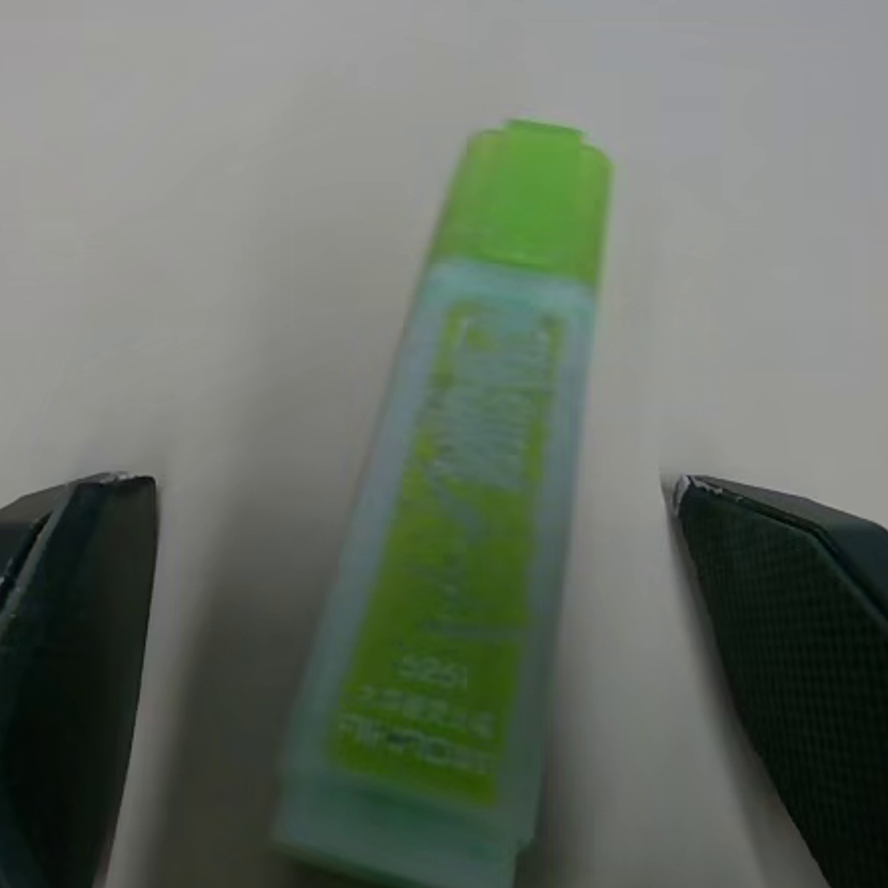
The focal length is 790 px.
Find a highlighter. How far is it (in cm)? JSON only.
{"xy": [469, 503], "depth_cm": 8.7}
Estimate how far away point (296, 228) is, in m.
0.135
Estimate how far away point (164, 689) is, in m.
0.092
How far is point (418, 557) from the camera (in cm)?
8.3
